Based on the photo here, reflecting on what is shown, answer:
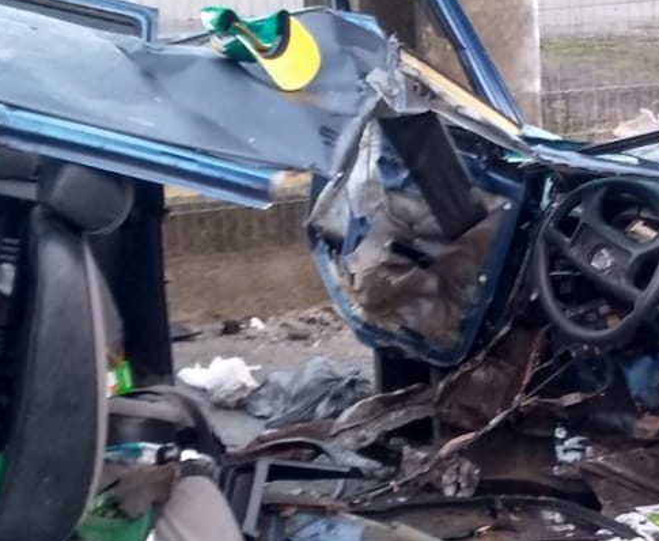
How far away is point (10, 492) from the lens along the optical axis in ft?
10.3

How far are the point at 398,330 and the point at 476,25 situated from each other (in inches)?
113

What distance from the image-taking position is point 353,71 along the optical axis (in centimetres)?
401

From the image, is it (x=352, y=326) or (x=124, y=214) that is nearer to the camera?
(x=124, y=214)

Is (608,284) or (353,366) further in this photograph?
(353,366)

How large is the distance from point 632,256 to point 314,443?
1.23 meters

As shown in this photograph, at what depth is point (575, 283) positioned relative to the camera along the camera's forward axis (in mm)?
4805

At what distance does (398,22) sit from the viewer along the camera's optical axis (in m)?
7.10

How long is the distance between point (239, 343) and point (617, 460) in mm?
2976

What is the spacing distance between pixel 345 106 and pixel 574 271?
4.19 ft

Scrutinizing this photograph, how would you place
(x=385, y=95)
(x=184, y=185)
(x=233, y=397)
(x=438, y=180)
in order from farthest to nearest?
1. (x=233, y=397)
2. (x=438, y=180)
3. (x=385, y=95)
4. (x=184, y=185)

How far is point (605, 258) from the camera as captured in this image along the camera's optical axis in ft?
15.1

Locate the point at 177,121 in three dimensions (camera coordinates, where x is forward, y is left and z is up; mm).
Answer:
(3335, 312, 306)

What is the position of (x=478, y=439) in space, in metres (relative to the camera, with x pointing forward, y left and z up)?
(5.08, -0.49, -0.55)

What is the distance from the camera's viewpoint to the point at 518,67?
7757mm

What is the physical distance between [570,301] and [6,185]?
212 cm

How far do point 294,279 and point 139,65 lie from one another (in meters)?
4.52

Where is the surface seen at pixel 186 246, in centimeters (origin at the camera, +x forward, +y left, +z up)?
(787, 70, 11)

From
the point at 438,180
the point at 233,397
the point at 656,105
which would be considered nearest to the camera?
the point at 438,180

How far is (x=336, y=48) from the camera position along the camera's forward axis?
4.10 m

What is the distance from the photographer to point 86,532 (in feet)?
11.5

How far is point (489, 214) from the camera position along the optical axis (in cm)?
495

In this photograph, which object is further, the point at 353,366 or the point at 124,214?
the point at 353,366
